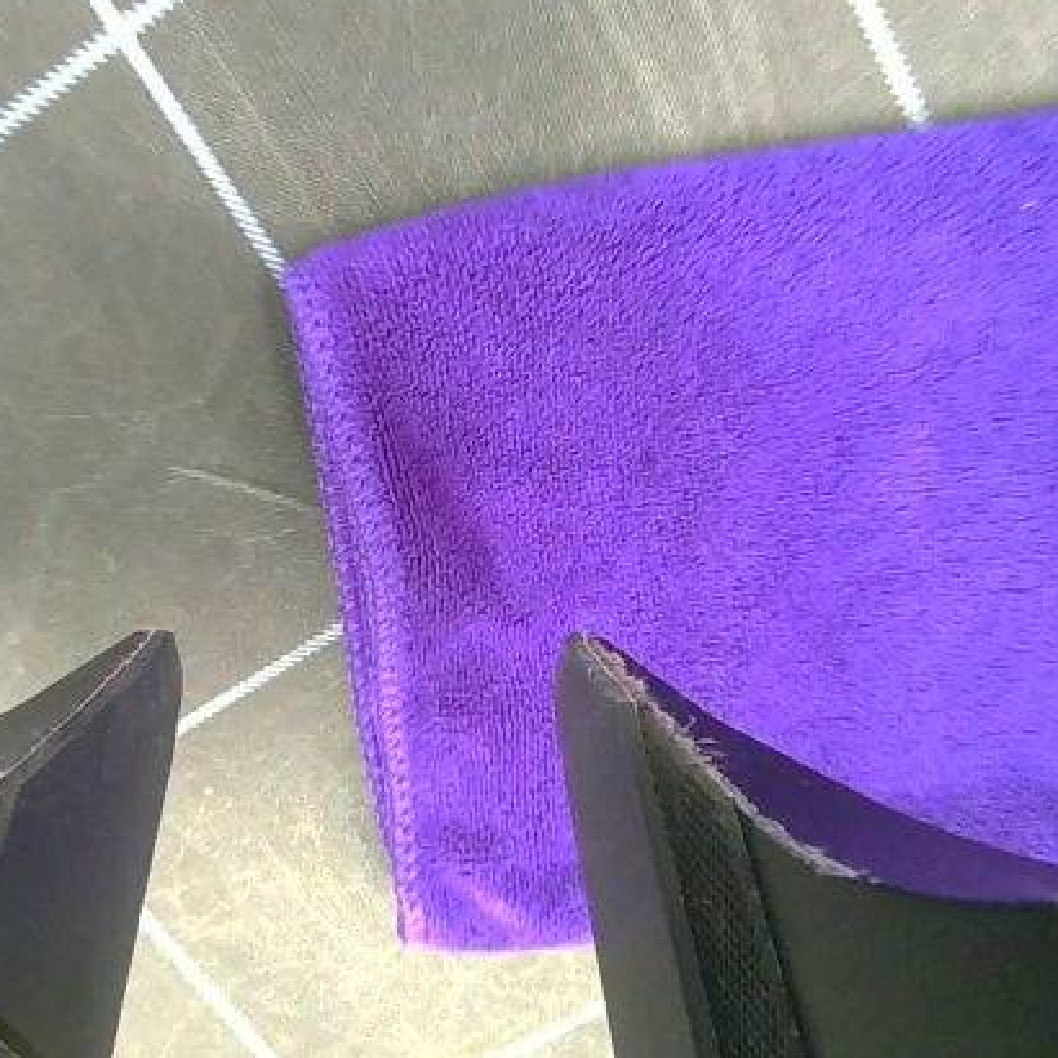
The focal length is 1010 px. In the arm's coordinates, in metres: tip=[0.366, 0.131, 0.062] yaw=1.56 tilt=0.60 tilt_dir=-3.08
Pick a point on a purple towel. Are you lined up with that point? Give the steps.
Purple towel: at (829, 429)
Where the gripper would land, going straight down: (378, 584)
Gap right in the picture ≈ 0.084 m
Gap up in the picture ≈ 0.029 m
Picture right, in the arm's axes = (cos(yaw), sin(yaw)) = (cos(1.56), sin(1.56)) = (0.011, 1.000)
Picture up, in the arm's axes = (-sin(yaw), cos(yaw)) = (-1.000, 0.011)
Move = gap right × picture right + gap up × picture up = 0.084 × (0.011, 1.000) + 0.029 × (-1.000, 0.011) = (-0.028, 0.084) m
Goal = tip + move = (0.366, 0.131) + (-0.028, 0.084) = (0.338, 0.215) m
Distance to move = √((-0.028)² + 0.084²) = 0.089 m
Lined up (within 0.02 m)? 0.089 ≥ 0.02, so no
